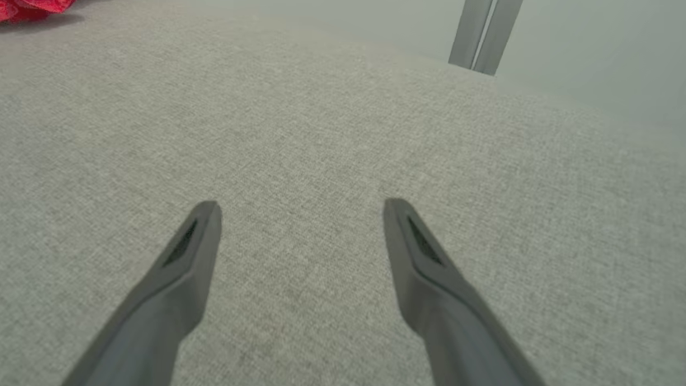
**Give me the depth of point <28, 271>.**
5.6 inches

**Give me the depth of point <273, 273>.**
6.0 inches

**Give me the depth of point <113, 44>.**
11.4 inches

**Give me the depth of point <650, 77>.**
22.1 inches

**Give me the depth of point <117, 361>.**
2.4 inches

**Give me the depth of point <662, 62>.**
21.6 inches

